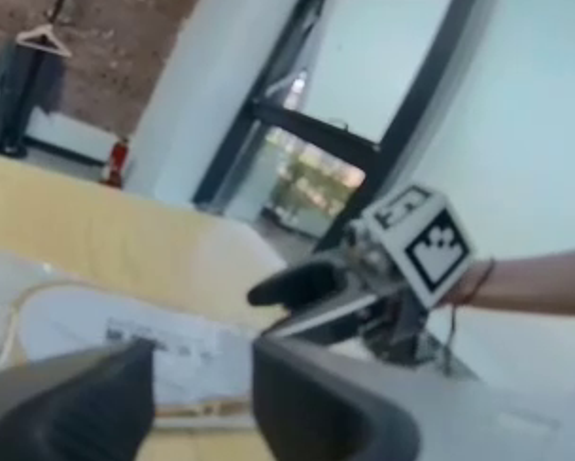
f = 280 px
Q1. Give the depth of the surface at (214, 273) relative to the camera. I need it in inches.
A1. 16.5in

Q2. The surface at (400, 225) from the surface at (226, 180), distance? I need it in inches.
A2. 58.8in

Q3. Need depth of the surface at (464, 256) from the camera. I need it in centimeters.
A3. 22.7cm

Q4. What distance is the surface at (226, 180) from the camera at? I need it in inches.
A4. 63.9in

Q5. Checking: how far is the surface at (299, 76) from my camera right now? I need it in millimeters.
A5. 1502mm

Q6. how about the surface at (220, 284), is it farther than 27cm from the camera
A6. Yes

